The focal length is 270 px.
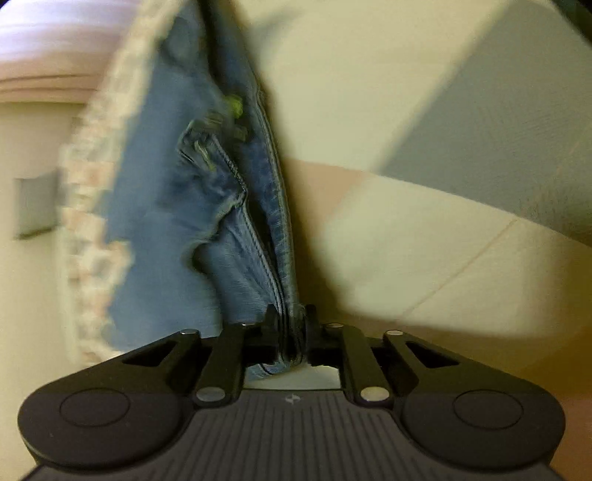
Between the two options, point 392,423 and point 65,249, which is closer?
point 392,423

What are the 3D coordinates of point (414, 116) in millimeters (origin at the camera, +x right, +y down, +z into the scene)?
(60, -64, 115)

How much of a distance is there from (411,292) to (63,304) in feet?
6.07

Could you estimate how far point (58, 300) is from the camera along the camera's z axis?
1.24m

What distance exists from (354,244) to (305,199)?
0.133 feet

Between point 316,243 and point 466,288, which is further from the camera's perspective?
point 316,243

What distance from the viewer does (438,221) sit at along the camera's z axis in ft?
0.38

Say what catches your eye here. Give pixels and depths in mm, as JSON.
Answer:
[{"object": "small green label", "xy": [234, 107], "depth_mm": 165}]

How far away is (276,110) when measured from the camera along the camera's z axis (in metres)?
0.17

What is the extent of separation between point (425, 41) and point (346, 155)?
82 mm

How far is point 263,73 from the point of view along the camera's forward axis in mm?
169

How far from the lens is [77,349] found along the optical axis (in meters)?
1.18

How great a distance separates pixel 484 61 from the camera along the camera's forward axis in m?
0.08

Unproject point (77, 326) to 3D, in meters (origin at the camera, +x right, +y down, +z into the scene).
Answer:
(-1.158, 0.427, 1.108)

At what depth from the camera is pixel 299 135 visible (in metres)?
0.17

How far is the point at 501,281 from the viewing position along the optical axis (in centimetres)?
9.6

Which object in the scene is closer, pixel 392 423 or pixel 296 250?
pixel 392 423

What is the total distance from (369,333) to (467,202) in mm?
87
